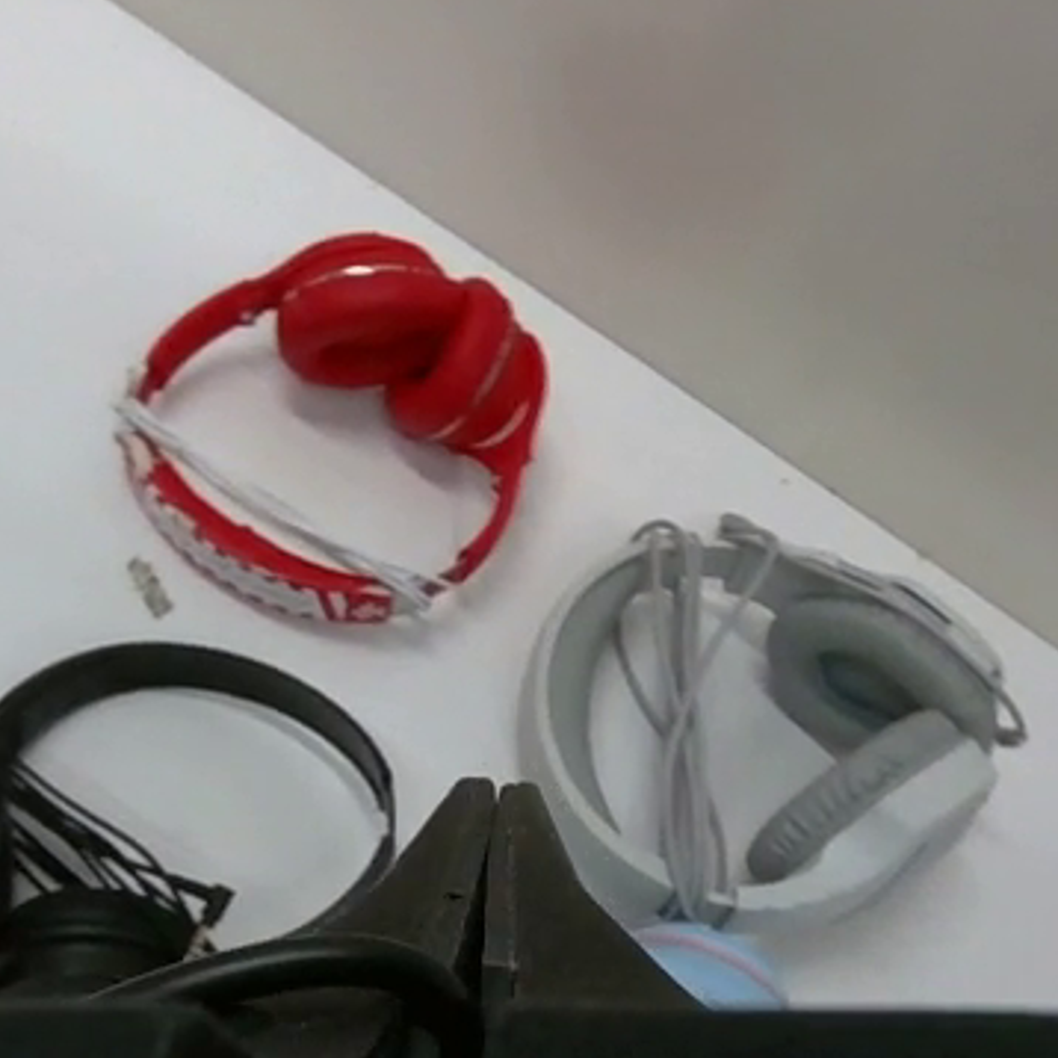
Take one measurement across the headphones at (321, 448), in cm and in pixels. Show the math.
Actual size ≈ 17.5 cm
Opposite edges: (235, 593), (433, 264)
Size in the image = √((433 − 235)² + (593 − 264)²) = 384 px
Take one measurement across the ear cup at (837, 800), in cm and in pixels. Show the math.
Actual size ≈ 10.9 cm
Opposite edges: (748, 872), (945, 716)
Size in the image = √((945 − 748)² + (872 − 716)²) = 251 px
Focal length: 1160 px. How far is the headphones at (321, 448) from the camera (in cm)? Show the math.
Distance from the camera = focal length × actual size ÷ size in the image = 1160 × 17.5 ÷ 384 = 52.9 cm
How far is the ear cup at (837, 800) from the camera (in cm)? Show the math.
Distance from the camera = focal length × actual size ÷ size in the image = 1160 × 10.9 ÷ 251 = 50.4 cm
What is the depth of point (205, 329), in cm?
53.7
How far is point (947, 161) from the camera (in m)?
0.53
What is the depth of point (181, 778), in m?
0.46
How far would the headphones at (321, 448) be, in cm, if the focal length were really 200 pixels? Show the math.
Distance from the camera = focal length × actual size ÷ size in the image = 200 × 17.5 ÷ 384 = 9.1 cm
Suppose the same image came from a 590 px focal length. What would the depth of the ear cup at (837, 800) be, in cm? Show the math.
Distance from the camera = focal length × actual size ÷ size in the image = 590 × 10.9 ÷ 251 = 25.6 cm
